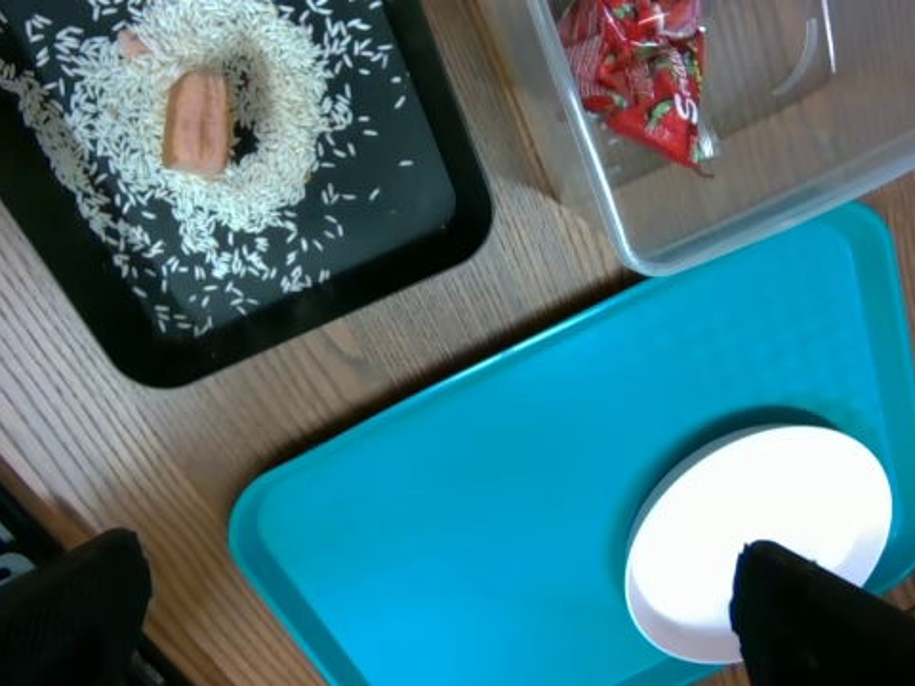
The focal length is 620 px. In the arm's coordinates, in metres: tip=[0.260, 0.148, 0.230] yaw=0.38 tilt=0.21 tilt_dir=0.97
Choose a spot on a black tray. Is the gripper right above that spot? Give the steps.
Black tray: at (387, 256)
Where the gripper would land: (362, 257)
Offset right in the image ≈ 0.013 m
Offset up in the image ≈ 0.000 m
Image right, in the arm's axes = (cos(yaw), sin(yaw)) = (cos(0.38), sin(0.38)) = (0.929, 0.371)
Image up, in the arm's axes = (-sin(yaw), cos(yaw)) = (-0.371, 0.929)
Move = offset right × image right + offset up × image up = 0.013 × (0.929, 0.371) + 0.000 × (-0.371, 0.929) = (0.012, 0.005) m
Goal = tip + move = (0.260, 0.148) + (0.012, 0.005) = (0.272, 0.153) m
Length of the move = √(0.012² + 0.005²) = 0.013 m
Lined up (within 0.02 m)? 0.013 < 0.02, so yes
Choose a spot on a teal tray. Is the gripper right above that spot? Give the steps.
Teal tray: at (429, 540)
Where the gripper would land: (362, 257)
Offset right in the image ≈ 0.036 m
Offset up in the image ≈ -0.177 m
Image right, in the arm's axes = (cos(yaw), sin(yaw)) = (cos(0.38), sin(0.38)) = (0.929, 0.371)
Image up, in the arm's axes = (-sin(yaw), cos(yaw)) = (-0.371, 0.929)
Move = offset right × image right + offset up × image up = 0.036 × (0.929, 0.371) + (-0.177) × (-0.371, 0.929) = (0.099, -0.151) m
Goal = tip + move = (0.260, 0.148) + (0.099, -0.151) = (0.359, -0.003) m
Length of the move = √(0.099² + (-0.151)²) = 0.181 m
Lined up (within 0.02 m)? 0.181 ≥ 0.02, so no
